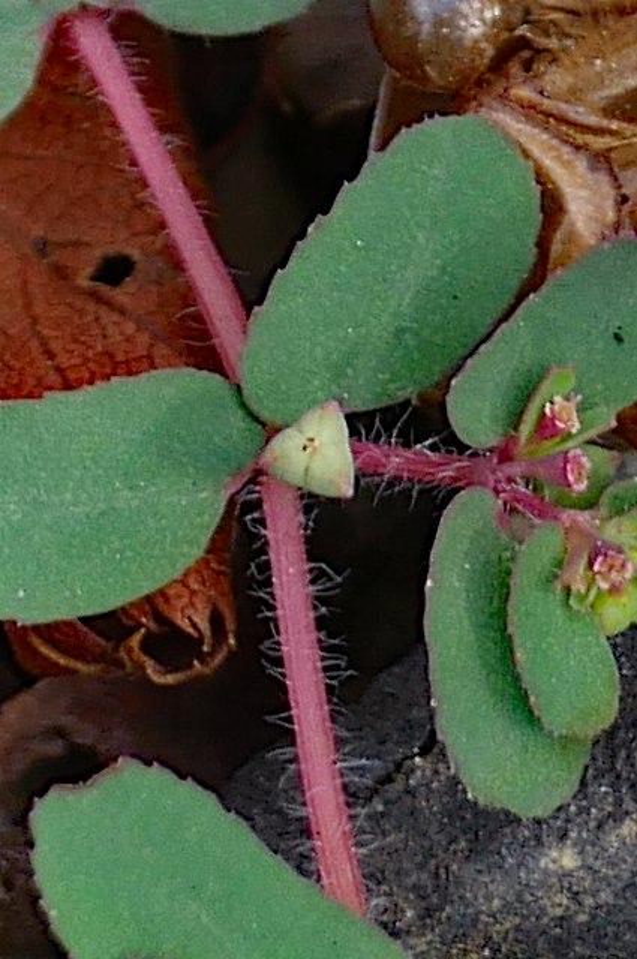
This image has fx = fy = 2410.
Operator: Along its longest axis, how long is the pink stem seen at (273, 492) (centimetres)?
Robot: Along its longest axis, the pink stem seen at (273, 492) measures 2.1 cm.
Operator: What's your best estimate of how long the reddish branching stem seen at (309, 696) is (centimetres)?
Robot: Measured along its longest side, the reddish branching stem seen at (309, 696) is about 1.0 cm.
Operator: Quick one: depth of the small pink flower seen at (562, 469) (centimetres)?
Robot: In camera coordinates, the small pink flower seen at (562, 469) has a depth of 5.3 cm.
